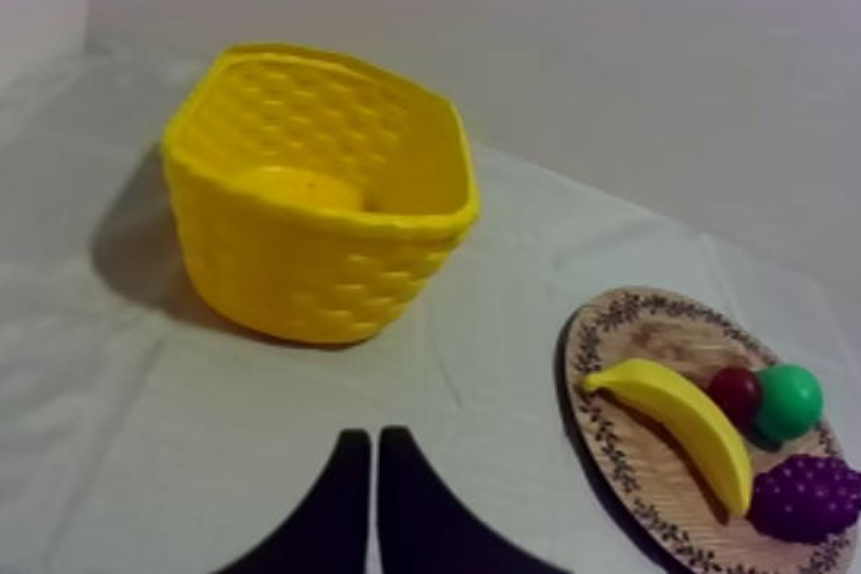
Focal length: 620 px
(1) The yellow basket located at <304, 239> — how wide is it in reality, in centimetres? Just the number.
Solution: 17.2
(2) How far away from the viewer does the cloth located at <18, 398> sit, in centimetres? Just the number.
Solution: 30.4
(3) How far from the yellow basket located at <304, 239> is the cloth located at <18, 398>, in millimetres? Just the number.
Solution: 185
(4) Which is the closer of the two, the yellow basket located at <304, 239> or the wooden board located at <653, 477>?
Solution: yellow basket
